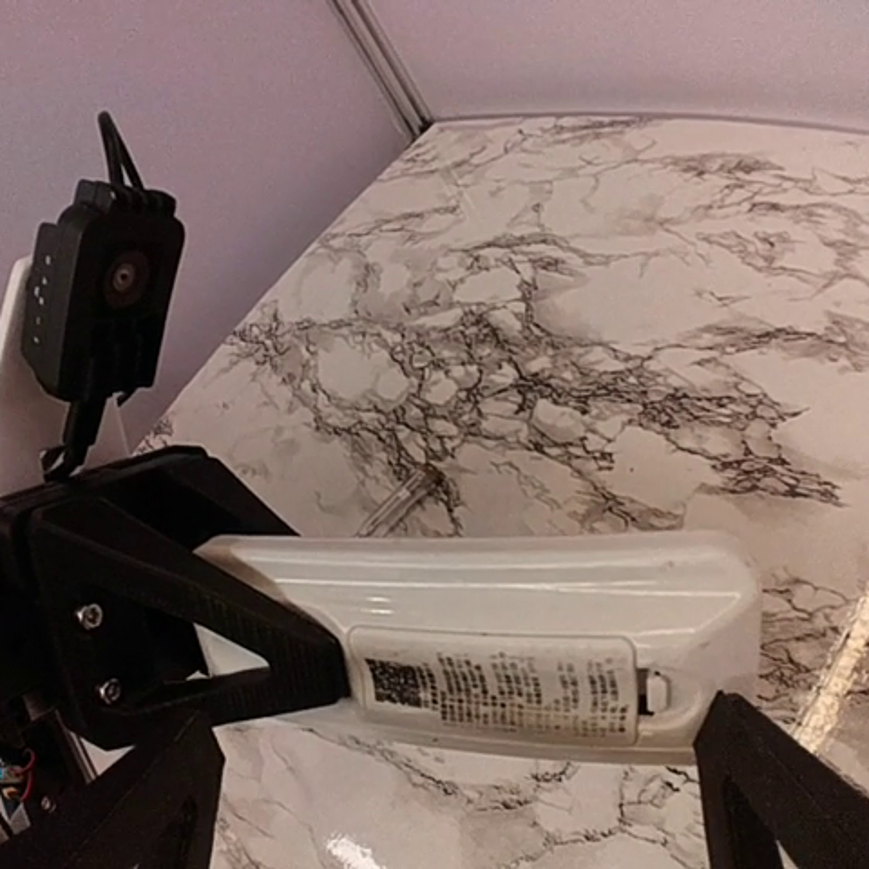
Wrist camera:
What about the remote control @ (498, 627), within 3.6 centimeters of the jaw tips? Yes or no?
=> Yes.
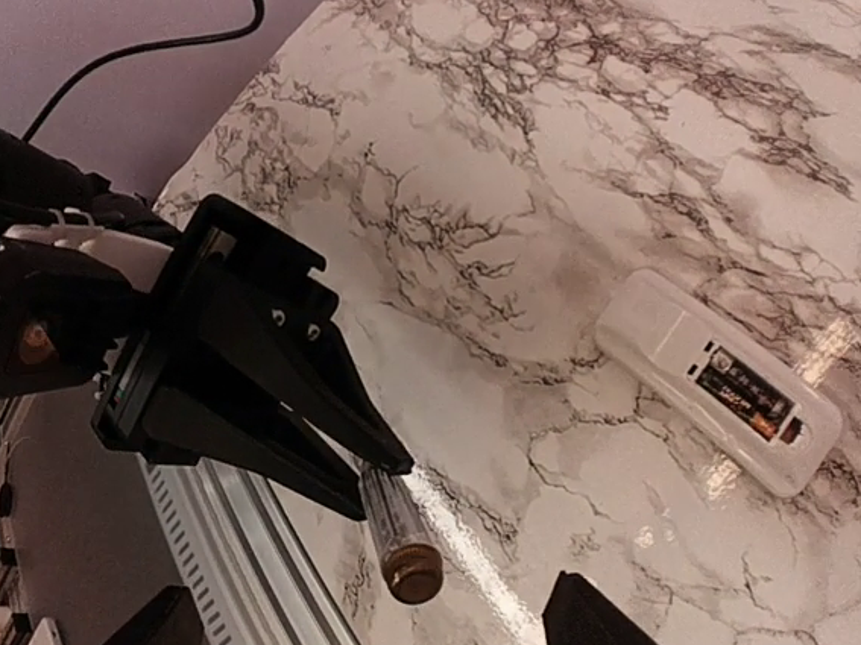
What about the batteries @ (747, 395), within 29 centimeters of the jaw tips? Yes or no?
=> Yes.
